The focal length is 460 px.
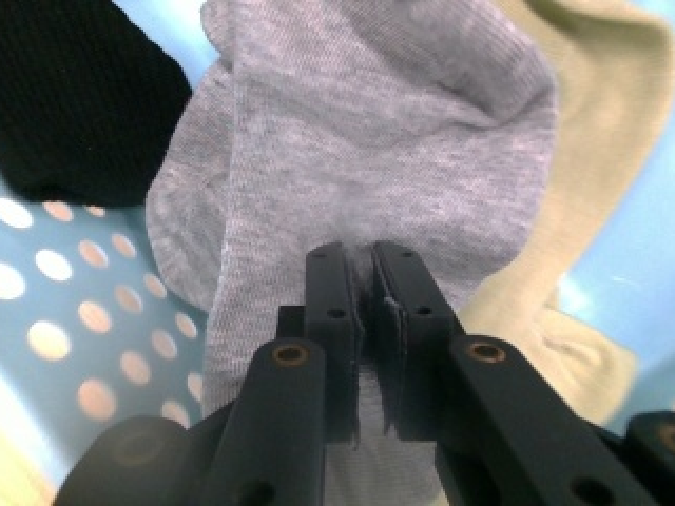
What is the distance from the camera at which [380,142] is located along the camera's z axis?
10.9 cm

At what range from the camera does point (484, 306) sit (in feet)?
0.444

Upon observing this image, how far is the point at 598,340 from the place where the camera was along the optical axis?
14.6 centimetres

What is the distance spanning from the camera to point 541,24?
0.136 meters

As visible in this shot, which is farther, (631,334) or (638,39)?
(631,334)

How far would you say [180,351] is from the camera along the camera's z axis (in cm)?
11.0

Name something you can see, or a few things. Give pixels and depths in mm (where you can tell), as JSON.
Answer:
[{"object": "grey sock", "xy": [346, 138]}, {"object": "pale yellowish sock", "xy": [598, 178], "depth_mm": 137}]

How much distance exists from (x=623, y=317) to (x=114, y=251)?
161 mm

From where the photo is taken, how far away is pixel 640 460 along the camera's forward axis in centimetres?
5.6

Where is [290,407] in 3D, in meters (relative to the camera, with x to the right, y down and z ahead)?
(-0.006, 0.020, 0.058)

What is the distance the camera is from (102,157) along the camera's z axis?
0.125 meters

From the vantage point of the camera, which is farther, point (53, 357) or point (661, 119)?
point (661, 119)

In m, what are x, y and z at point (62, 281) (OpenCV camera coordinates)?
(-0.063, 0.007, 0.102)

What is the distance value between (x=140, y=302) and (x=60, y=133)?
0.049 meters

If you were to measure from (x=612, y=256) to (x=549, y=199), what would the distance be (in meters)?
0.034

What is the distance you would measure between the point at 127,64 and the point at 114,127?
0.022m

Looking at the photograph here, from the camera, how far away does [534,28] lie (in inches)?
5.37
